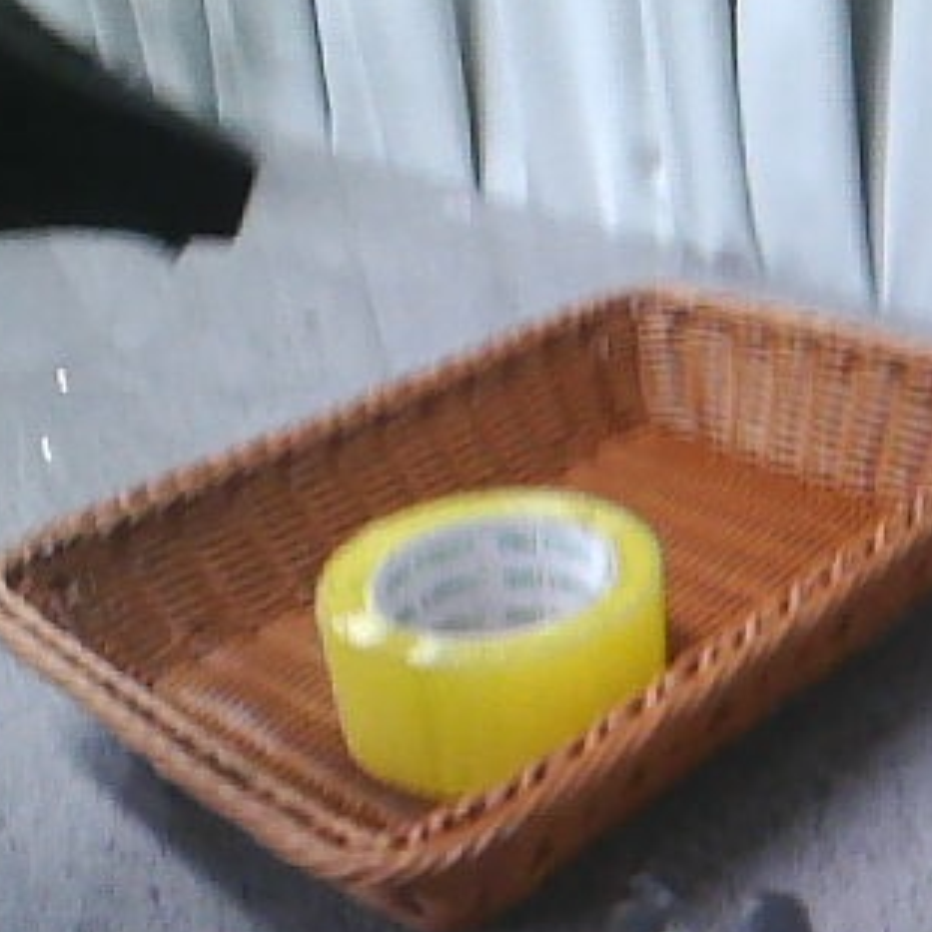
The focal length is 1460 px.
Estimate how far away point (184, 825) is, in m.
0.471
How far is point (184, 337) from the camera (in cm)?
84.5
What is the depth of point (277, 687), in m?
0.516
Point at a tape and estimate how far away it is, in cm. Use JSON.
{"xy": [477, 576], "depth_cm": 49.9}
